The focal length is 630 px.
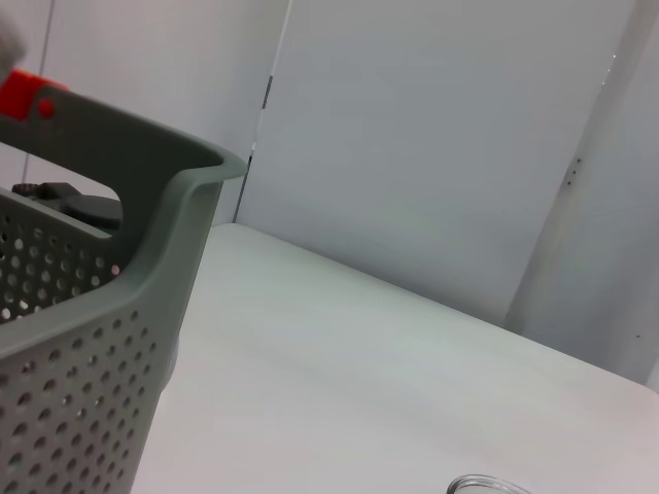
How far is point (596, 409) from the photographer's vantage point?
2.013 ft

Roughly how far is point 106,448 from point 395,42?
0.644 meters

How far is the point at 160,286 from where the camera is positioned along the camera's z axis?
0.737ft

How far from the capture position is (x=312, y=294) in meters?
0.682

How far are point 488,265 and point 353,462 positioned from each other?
437 mm

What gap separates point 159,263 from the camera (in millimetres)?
205

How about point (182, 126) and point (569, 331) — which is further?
point (569, 331)

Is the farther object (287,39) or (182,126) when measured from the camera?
(287,39)

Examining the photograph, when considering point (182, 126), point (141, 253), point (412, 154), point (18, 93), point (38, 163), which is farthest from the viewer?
point (412, 154)

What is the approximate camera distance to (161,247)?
0.670ft

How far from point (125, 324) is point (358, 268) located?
63.0 centimetres

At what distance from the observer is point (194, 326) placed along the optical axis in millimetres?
532

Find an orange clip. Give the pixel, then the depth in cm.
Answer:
(26, 95), 31.3 cm

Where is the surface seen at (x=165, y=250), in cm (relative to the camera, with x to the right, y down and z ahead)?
(-5.1, 0.0, 20.5)

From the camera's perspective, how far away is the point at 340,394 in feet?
1.616

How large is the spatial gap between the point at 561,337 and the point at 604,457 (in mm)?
280

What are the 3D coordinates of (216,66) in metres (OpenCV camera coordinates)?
(-0.115, -0.201, 0.685)

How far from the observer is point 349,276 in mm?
781
